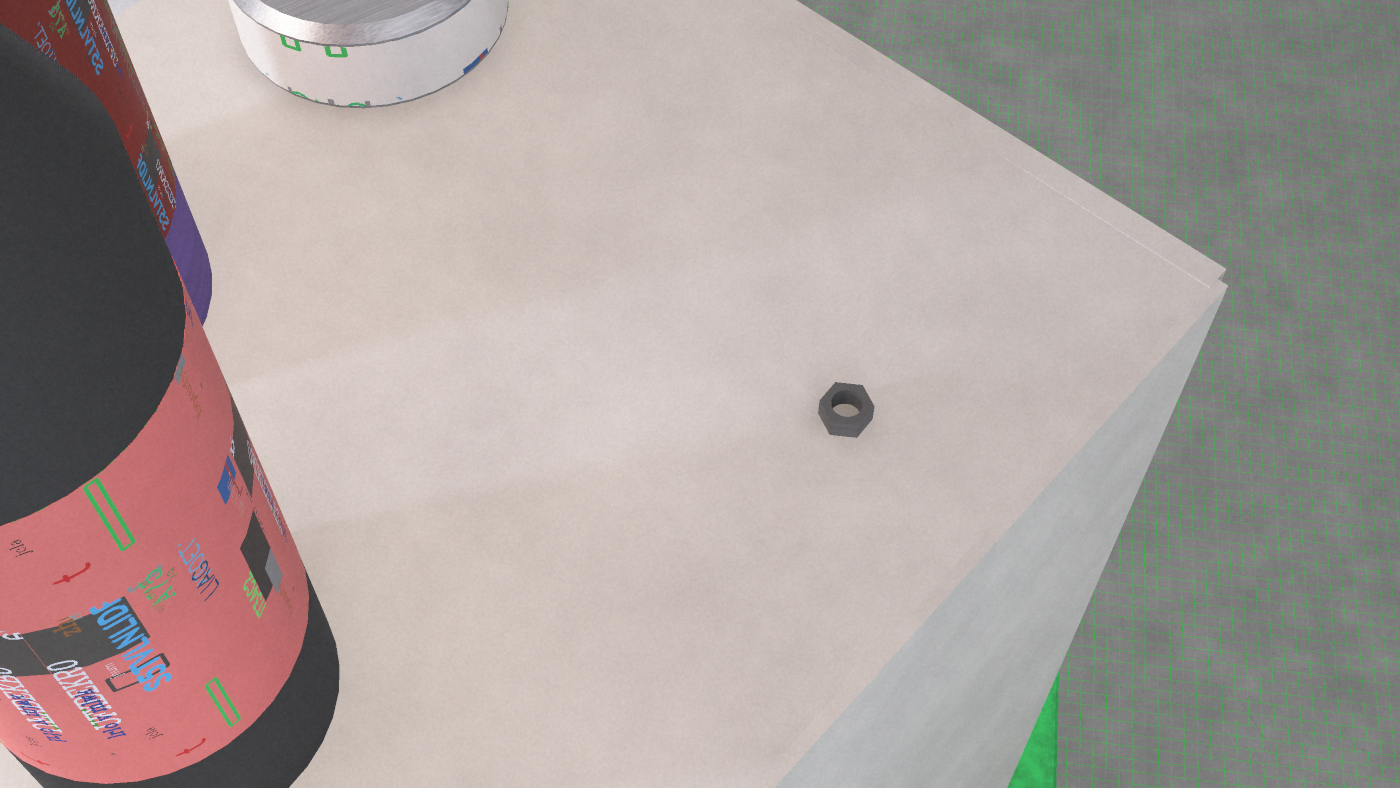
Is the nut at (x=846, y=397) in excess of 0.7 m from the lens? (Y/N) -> N
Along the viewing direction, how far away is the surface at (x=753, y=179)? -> Approx. 0.506 m
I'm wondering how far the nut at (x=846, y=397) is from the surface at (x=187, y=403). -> Approx. 0.209 m
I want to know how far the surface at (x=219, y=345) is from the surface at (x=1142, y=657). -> Approx. 1.519 m
